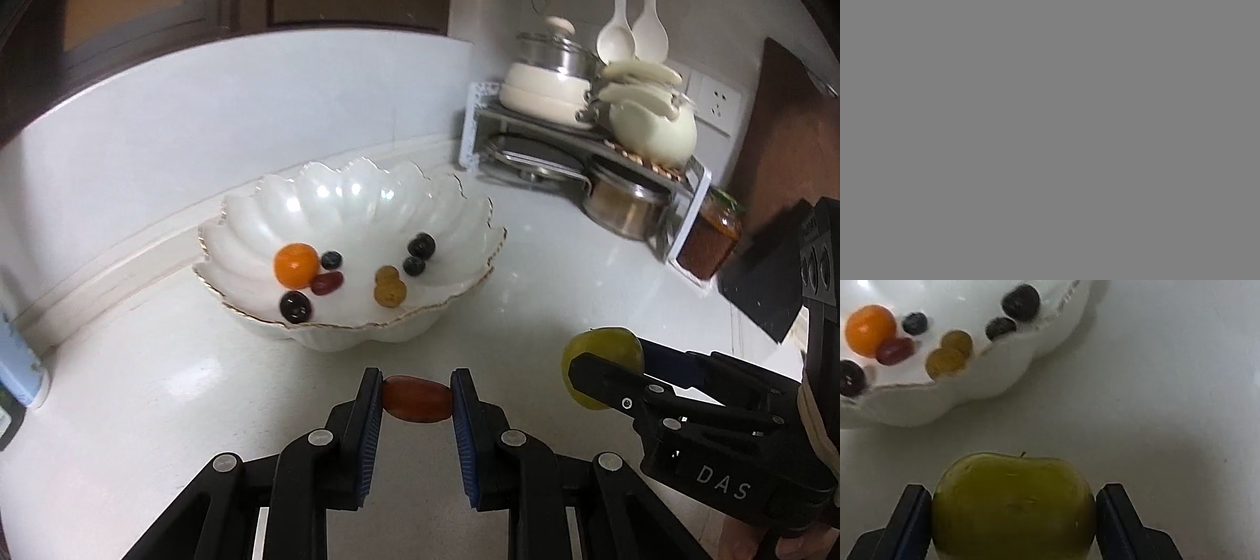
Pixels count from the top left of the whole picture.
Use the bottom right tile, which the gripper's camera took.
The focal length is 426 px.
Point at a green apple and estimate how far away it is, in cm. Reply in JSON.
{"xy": [1012, 529], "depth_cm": 10.2}
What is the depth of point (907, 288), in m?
0.407
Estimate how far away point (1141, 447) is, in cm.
22.6
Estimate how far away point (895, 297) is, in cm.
40.4
